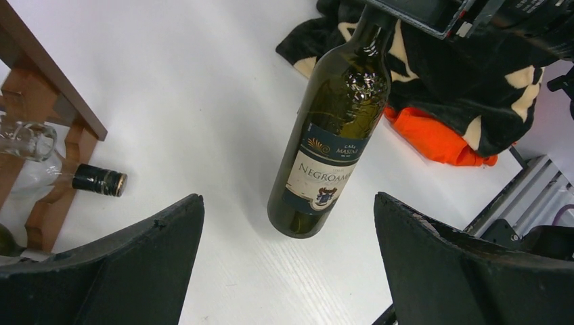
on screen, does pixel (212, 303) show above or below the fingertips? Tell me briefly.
In the camera image, pixel (212, 303) is below the fingertips.
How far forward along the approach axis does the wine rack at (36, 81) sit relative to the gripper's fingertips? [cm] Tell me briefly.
About 12.7 cm, forward only.
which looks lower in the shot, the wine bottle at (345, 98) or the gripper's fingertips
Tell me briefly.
In the shot, the gripper's fingertips appear lower than the wine bottle at (345, 98).
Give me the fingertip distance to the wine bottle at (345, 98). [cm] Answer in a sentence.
I estimate 12.5 cm.
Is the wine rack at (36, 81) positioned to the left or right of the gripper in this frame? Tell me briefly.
Left, judging by the image.
